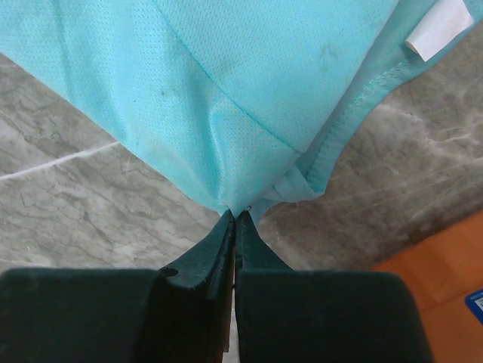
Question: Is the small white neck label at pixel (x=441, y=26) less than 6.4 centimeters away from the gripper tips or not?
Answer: Nope.

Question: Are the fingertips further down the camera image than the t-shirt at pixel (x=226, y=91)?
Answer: Yep.

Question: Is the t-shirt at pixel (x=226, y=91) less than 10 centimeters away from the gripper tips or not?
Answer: Yep.

